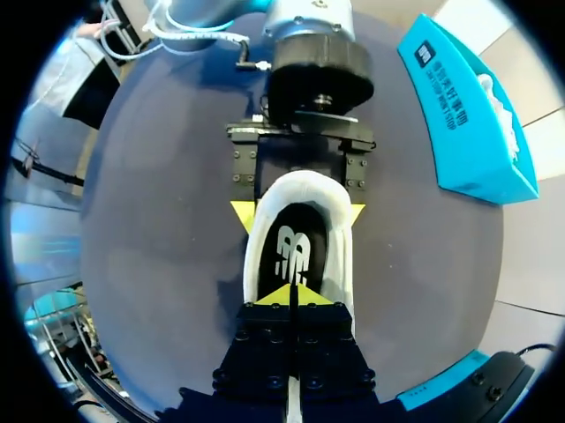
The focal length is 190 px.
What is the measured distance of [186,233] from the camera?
192 mm

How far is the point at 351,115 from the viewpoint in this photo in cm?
22.1

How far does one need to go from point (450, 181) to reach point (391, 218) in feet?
0.411

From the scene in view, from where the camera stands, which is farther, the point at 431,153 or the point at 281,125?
the point at 431,153

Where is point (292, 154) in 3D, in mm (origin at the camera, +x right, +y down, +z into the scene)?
(-2, -73, 209)

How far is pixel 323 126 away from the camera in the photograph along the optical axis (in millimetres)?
139

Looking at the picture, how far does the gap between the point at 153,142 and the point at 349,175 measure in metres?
0.266

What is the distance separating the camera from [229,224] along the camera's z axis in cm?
19.7

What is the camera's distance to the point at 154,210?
0.623 feet

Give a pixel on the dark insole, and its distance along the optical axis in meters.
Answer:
[293,251], 0.154 meters

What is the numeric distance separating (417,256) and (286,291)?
0.673 feet

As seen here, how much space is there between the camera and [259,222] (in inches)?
4.29

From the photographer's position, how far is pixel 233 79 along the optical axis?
0.696 feet

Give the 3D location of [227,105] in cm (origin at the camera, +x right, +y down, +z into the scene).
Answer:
(-9.2, -15.2, 20.8)

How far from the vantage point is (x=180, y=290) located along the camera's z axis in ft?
0.609

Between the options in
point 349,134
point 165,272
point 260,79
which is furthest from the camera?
point 260,79

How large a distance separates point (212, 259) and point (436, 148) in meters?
0.361

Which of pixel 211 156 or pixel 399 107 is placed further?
pixel 399 107
